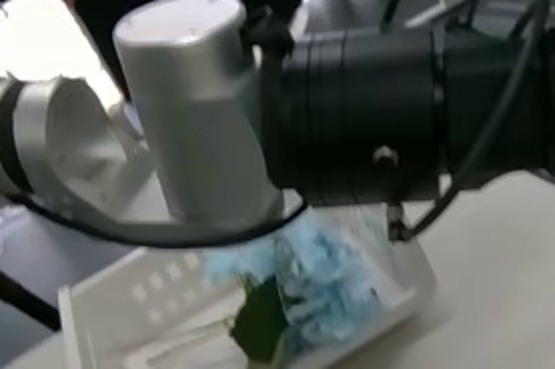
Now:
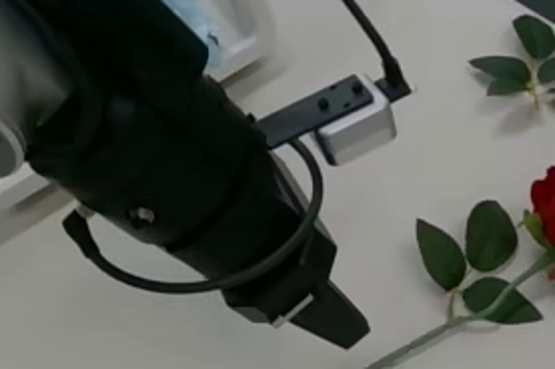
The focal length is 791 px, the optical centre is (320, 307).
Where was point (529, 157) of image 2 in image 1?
out of view
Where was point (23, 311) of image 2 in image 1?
out of view
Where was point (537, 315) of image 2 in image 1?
out of view
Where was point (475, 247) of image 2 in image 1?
out of view
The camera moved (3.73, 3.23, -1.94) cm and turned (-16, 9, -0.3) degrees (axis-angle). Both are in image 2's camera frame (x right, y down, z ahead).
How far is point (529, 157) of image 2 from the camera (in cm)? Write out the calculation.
In image 1: out of view, so can't triangulate
Depth by eye ≈ 65.0 cm
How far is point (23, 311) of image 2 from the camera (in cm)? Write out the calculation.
In image 1: out of view, so can't triangulate
Depth by eye ≈ 72.3 cm
